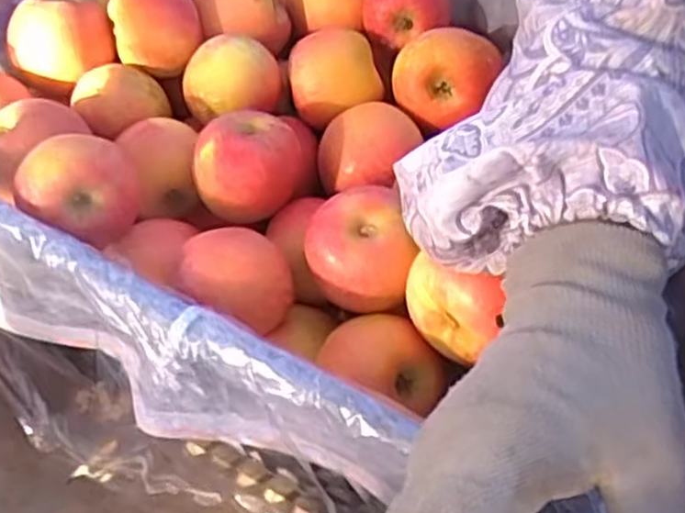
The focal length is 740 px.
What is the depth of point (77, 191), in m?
0.387
